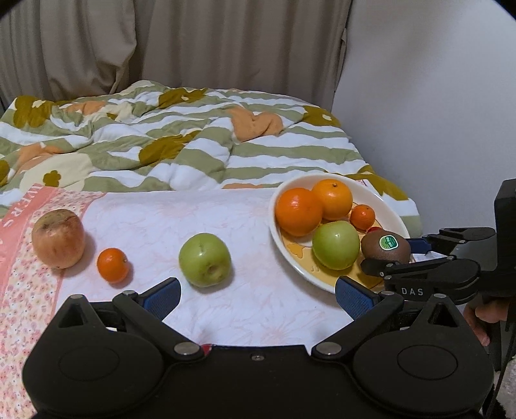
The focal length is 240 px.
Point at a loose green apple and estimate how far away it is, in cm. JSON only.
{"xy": [204, 259], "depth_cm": 21.7}
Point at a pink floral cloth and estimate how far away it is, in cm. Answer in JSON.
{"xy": [225, 209], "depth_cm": 31.8}
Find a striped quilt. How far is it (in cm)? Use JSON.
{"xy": [181, 141], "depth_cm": 69.4}
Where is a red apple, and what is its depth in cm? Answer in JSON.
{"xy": [58, 238], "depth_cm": 18.7}
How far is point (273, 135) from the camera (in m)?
0.83
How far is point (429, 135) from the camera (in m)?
0.64
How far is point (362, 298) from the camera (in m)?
0.11
